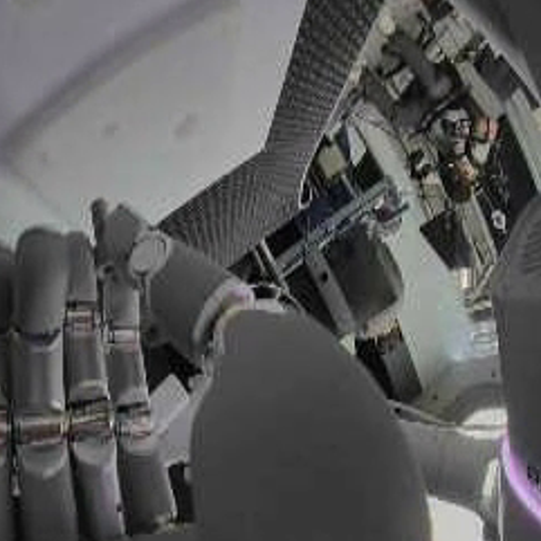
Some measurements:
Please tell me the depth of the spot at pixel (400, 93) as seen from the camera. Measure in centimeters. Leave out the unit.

253.3

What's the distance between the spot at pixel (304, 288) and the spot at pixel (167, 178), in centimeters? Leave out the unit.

118.2

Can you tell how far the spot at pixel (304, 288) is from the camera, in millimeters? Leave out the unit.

1360

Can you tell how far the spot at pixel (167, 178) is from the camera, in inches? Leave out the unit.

8.0

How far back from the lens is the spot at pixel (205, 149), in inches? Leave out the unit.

8.3

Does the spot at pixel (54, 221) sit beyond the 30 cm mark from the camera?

No.

